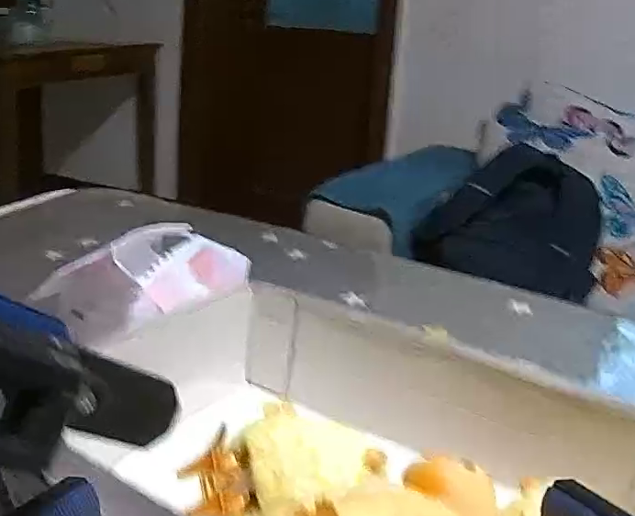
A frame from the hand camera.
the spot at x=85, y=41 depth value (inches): 99
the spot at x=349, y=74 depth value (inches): 94
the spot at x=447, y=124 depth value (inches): 83
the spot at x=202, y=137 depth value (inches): 104
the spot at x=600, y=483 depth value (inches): 12
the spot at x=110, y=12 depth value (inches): 102
